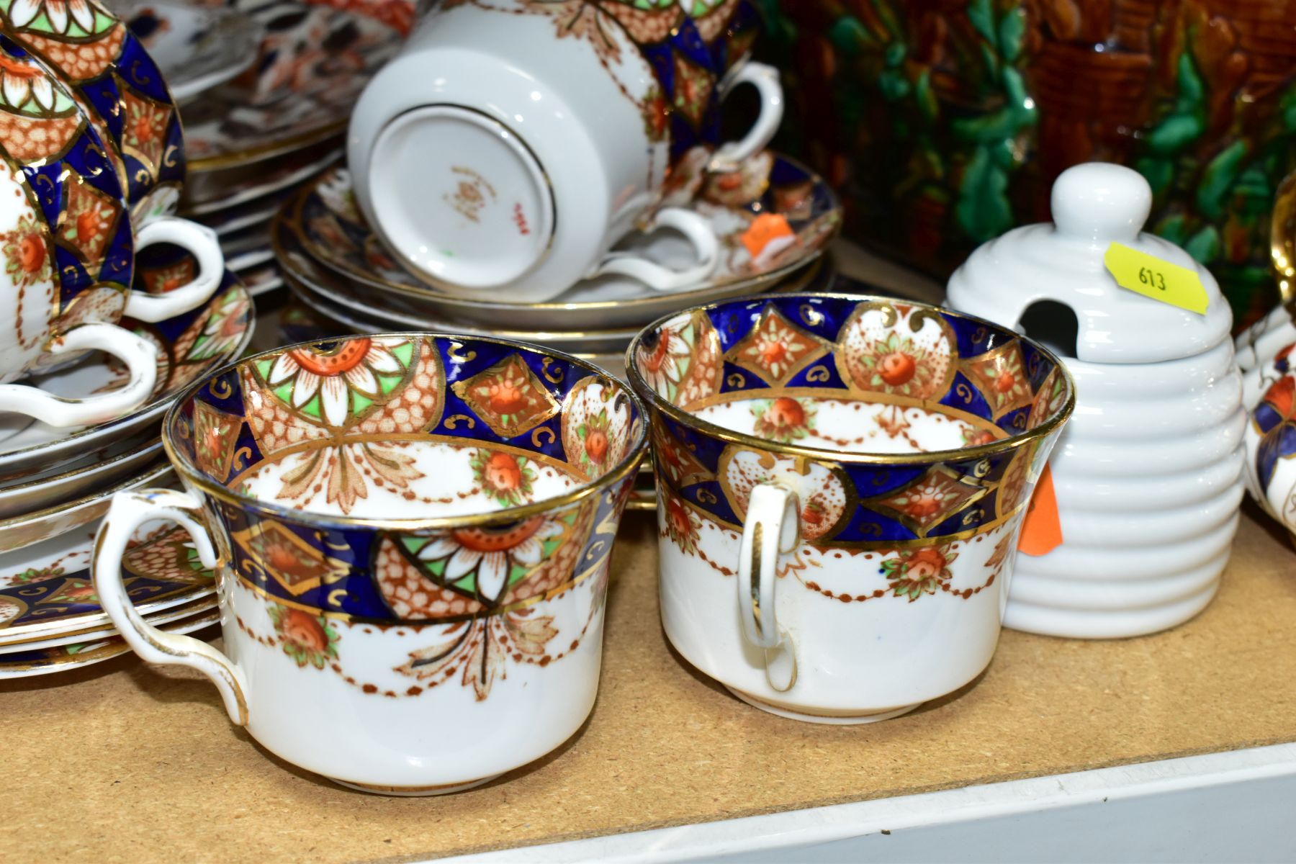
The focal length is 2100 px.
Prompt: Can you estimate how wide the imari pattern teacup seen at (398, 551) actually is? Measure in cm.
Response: A grasp on the imari pattern teacup seen at (398, 551) requires a jaw opening of about 8.6 cm.

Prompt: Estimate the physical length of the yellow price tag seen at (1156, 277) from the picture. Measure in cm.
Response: The span of the yellow price tag seen at (1156, 277) along its longest direction is 2.4 cm.

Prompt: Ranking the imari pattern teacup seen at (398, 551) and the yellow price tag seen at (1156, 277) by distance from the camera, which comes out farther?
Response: Seen from the camera, of the imari pattern teacup seen at (398, 551) and the yellow price tag seen at (1156, 277) the further one is the yellow price tag.

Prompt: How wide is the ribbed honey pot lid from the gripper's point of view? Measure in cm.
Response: A grasp on the ribbed honey pot lid requires a jaw opening of about 5.6 cm.

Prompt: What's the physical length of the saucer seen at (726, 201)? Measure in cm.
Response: The estimated length of the saucer seen at (726, 201) is 14.4 cm.

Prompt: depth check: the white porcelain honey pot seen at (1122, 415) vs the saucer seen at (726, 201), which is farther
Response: Ranking the white porcelain honey pot seen at (1122, 415) and the saucer seen at (726, 201) by depth, the farther comes out as the saucer.

